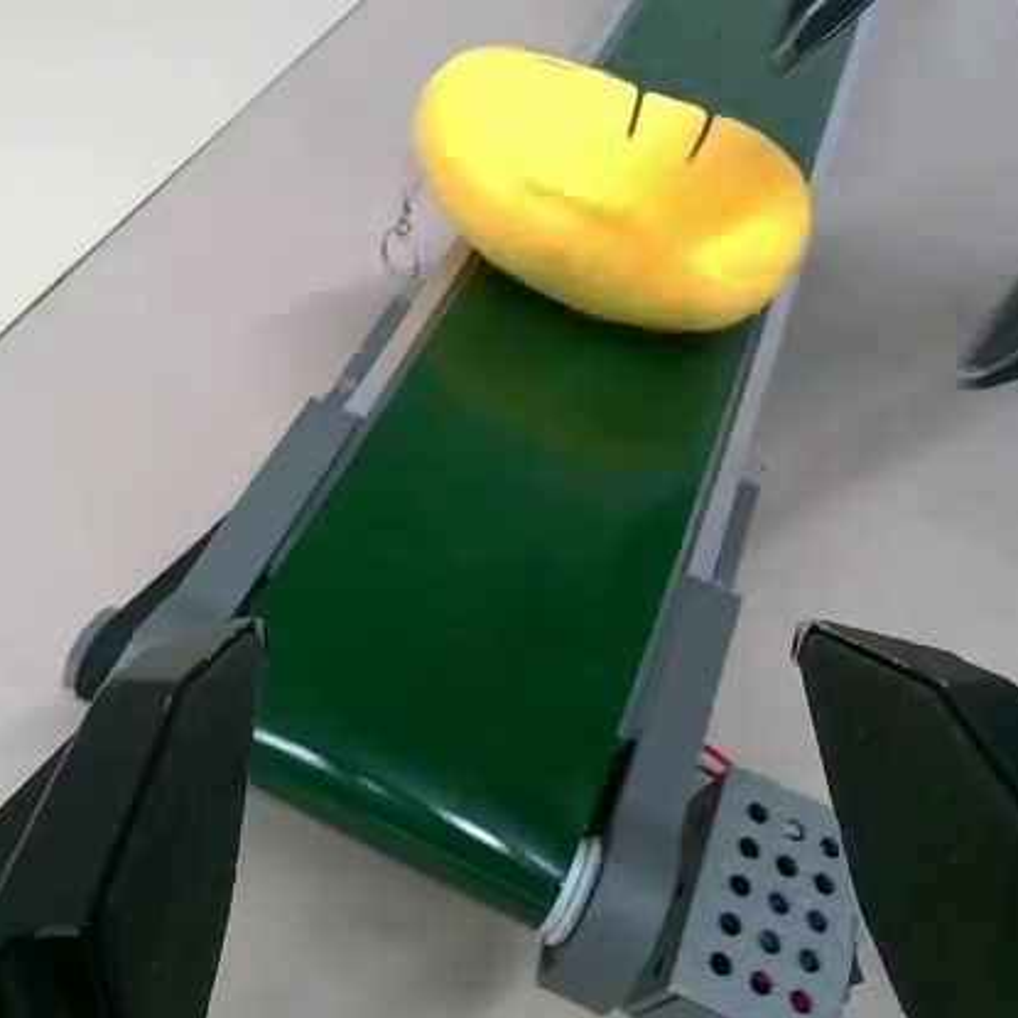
<question>how wide is the smooth yellow oval toy at (646, 209), more than 0.1 meters?</question>
<answer>No</answer>
<question>When you look at this picture and think about how far things are from the camera, which would you say is nearer, the smooth yellow oval toy at (646, 209) or the conveyor belt? Tell me briefly.</question>
<answer>The conveyor belt sits closer.</answer>
<question>Estimate the true distance between the smooth yellow oval toy at (646, 209) and the conveyor belt at (459, 612). Tell me briefly.</question>
<answer>approx 0.116 meters</answer>
<question>Okay, and how long is the smooth yellow oval toy at (646, 209)? Tell me briefly.</question>
<answer>Maybe 0.107 meters.</answer>
